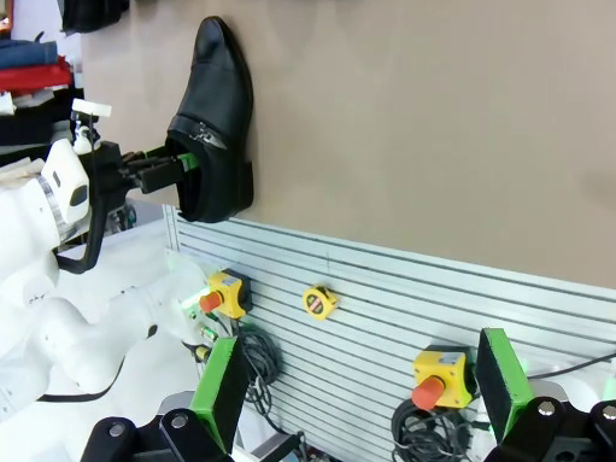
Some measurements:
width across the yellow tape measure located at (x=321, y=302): 6 centimeters
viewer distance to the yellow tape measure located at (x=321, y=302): 76 centimeters
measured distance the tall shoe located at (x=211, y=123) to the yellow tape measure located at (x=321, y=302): 38 centimeters
